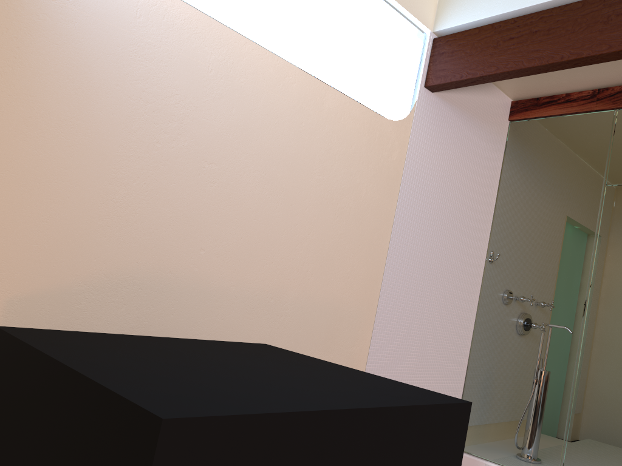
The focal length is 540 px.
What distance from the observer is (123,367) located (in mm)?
1047

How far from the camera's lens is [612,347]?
9.85 ft

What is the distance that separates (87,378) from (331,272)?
5.69 ft

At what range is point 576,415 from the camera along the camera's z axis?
3.07 meters

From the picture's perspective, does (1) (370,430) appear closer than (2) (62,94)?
Yes

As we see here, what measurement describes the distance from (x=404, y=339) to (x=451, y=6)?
1.88 metres

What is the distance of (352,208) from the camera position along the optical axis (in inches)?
104

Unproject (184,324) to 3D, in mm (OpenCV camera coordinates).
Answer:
(-479, 266, 2035)

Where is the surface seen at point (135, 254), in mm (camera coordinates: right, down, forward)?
(-611, 0, 1870)

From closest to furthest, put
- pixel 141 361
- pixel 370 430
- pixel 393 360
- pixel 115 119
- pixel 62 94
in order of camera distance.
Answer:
pixel 370 430 < pixel 141 361 < pixel 62 94 < pixel 115 119 < pixel 393 360

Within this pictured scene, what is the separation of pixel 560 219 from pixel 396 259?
1184mm

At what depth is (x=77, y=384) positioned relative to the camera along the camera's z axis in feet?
3.06

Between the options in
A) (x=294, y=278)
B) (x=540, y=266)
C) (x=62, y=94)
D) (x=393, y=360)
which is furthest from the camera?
(x=540, y=266)

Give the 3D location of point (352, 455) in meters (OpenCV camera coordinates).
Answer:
(0.08, 0.39, 1.03)

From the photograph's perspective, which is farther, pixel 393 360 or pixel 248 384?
pixel 393 360

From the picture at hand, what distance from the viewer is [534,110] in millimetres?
3604

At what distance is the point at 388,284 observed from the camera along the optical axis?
2894 millimetres

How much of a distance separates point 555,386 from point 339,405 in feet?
8.52

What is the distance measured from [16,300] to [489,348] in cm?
281

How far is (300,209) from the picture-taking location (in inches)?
94.7

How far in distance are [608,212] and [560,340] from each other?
80 cm

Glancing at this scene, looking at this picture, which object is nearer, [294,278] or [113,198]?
[113,198]

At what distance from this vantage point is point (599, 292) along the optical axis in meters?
3.10
